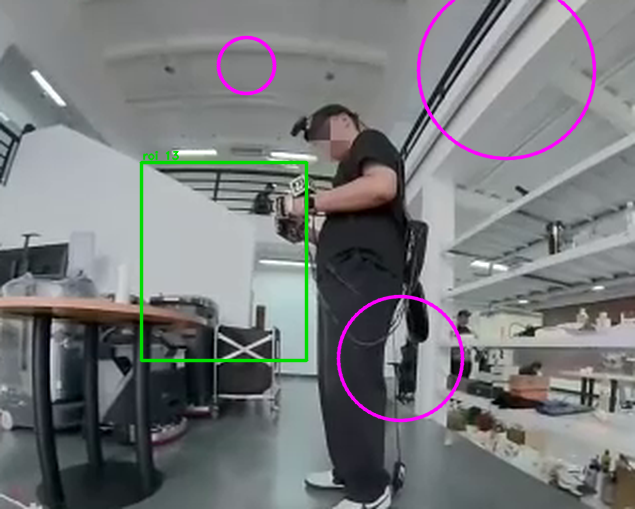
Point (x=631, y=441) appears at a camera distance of 24.5 inches.
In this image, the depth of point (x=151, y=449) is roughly 42.4 inches.
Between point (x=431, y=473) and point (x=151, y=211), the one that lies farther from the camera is point (x=151, y=211).
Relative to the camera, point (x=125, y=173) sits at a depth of 150.5 inches.
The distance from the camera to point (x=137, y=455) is 40.9 inches.
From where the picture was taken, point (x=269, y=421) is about 88.6 inches away.
